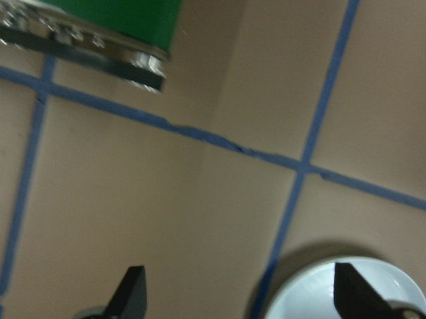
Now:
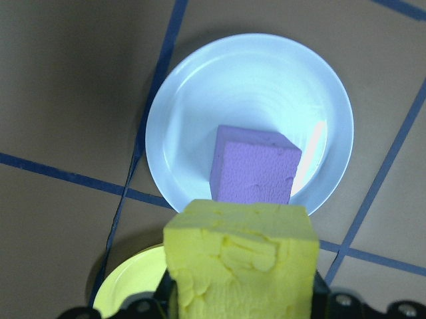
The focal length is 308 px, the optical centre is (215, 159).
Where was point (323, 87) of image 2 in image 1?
[398, 284]
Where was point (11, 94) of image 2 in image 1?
hidden
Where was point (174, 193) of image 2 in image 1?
out of view
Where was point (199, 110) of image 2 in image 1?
[293, 308]
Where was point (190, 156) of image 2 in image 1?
out of view
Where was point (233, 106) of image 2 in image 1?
[321, 302]
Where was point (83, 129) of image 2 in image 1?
out of view
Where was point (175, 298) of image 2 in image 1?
on the gripper
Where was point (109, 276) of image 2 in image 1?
out of view
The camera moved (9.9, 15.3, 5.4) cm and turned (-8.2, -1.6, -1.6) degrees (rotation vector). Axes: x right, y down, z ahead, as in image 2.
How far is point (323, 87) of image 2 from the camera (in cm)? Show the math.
Same point in image 1: (398, 284)
Lens distortion: small
Corrected for the turn = (398, 284) rotated by (8.2, 1.6, 1.6) degrees = (398, 242)
Shift in y = 242 - 87 = 155 px
Pixels from centre = 242 - 159 = 83 px
Depth = (focal length * move down - pixels from centre * move ahead) / shift = (308 * 15.3 - 83 * 5.4) / 155 = (4712.4 - 448.2) / 155 = 4264.2 / 155 = 27.5 cm
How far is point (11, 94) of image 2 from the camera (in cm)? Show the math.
Same point in image 1: hidden, so can't triangulate
Estimated depth: about 26.7 cm
